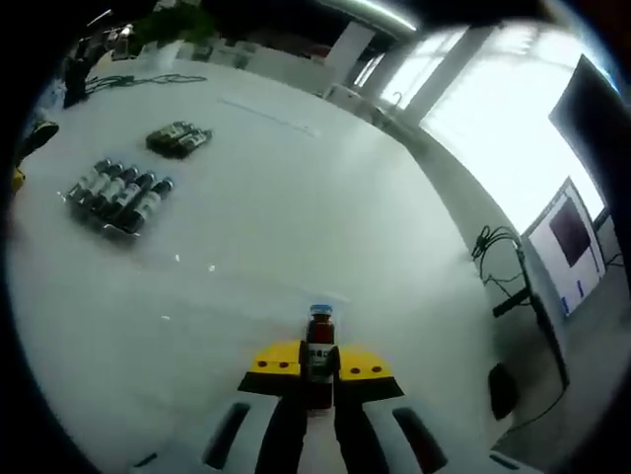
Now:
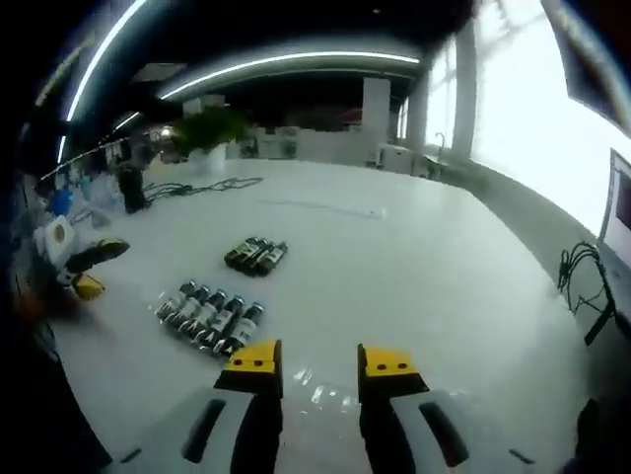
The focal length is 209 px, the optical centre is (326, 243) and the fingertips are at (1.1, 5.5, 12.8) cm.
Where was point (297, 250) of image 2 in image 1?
[221, 141]
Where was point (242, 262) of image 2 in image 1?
[163, 141]
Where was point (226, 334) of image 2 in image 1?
[129, 208]
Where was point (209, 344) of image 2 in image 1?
[111, 220]
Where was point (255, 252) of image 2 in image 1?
[179, 134]
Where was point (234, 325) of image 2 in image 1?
[139, 200]
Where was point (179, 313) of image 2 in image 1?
[88, 192]
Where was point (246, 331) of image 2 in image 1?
[150, 204]
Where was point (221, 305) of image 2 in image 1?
[131, 180]
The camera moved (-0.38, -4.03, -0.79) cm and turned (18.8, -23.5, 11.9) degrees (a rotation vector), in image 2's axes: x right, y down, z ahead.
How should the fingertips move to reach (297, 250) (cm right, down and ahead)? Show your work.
Same point in image 1: (221, 141)
Lens distortion: too large to triangulate
Depth ≈ 32.5 cm
Right of the camera = (x - centre x) * depth / focal length = (297 - 326) * 32.5 / 209 = -4.5 cm
Down from the camera = (y - centre y) * depth / focal length = (250 - 243) * 32.5 / 209 = 1.1 cm
From the fingertips = (right, down, depth) - fingertips = (-4.5, 1.1, 32.5) - (1.1, 5.5, 12.8) = (-5.6, -4.4, 19.7) cm
If I closed now, would that point be between the fingertips? no
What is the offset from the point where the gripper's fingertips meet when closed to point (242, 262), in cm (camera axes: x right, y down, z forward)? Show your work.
Same point in image 1: (163, 141)
Lens distortion: too large to triangulate
Depth ≈ 26.7 cm
Right of the camera ≈ -11.4 cm
Down from the camera ≈ 2.5 cm
From the fingertips = (right, down, depth) - fingertips = (-11.4, 2.5, 26.7) - (1.1, 5.5, 12.8) = (-12.5, -3.0, 13.9) cm
If I closed now, would that point be between the fingertips? no
